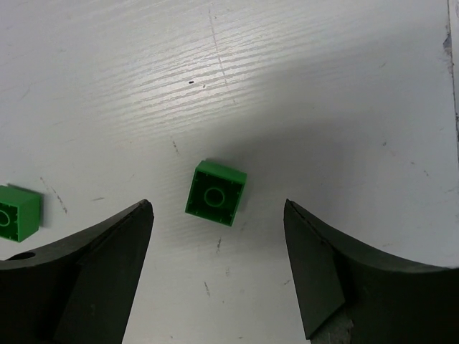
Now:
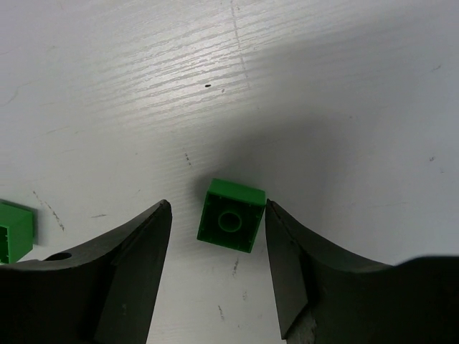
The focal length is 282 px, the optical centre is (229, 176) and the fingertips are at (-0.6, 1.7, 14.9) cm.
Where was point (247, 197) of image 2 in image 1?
[230, 175]
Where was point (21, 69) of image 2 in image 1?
[33, 69]
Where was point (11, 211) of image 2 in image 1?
[21, 194]
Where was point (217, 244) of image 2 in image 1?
[202, 217]
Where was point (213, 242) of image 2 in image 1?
[199, 215]
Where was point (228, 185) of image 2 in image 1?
[213, 165]
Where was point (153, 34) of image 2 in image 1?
[144, 39]
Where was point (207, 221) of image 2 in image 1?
[194, 196]
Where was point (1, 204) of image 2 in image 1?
[12, 189]
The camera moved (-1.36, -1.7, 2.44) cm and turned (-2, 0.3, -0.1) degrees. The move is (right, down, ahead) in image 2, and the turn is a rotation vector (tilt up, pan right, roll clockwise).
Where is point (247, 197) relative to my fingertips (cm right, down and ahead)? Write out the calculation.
Same point in image 1: (230, 175)
Lens distortion: small
Without the rotation = (230, 175) rotated by (2, -0.3, 0.1) degrees = (229, 165)
Disparity in y = 165 - 197 = -32 px
Pixels from centre = 165 - 176 = -11 px
Depth = (focal length * move down - pixels from centre * move ahead) / disparity = (282 * (-1.7) - (-11) * 2.44) / (-32) = (-479.4 - (-26.84)) / (-32) = -452.56 / (-32) = 14.1 cm
Right of the camera = (x - centre x) * depth / focal length = (247 - 229) * 14.1 / 282 = 0.9 cm
Down from the camera = (y - centre y) * depth / focal length = (197 - 176) * 14.1 / 282 = 1.0 cm
From the fingertips = (right, down, depth) - fingertips = (0.9, 1.0, 14.1) - (-0.6, 1.7, 14.9) = (1.5, -0.7, -0.8) cm
Between the fingers? maybe
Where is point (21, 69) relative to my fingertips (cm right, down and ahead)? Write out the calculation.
Same point in image 1: (33, 69)
Lens distortion: small
Without the rotation = (33, 69) rotated by (2, -0.3, 0.1) degrees = (28, 57)
Disparity in y = 57 - 69 = -12 px
Pixels from centre = 57 - 176 = -119 px
Depth = (focal length * move down - pixels from centre * move ahead) / disparity = (282 * (-1.7) - (-119) * 2.44) / (-12) = (-479.4 - (-290.36)) / (-12) = -189.04 / (-12) = 15.8 cm
Right of the camera: about -11.9 cm
Down from the camera: about -6.1 cm
From the fingertips = (right, down, depth) - fingertips = (-11.9, -6.1, 15.8) - (-0.6, 1.7, 14.9) = (-11.3, -7.8, 0.9) cm
Between the fingers? no
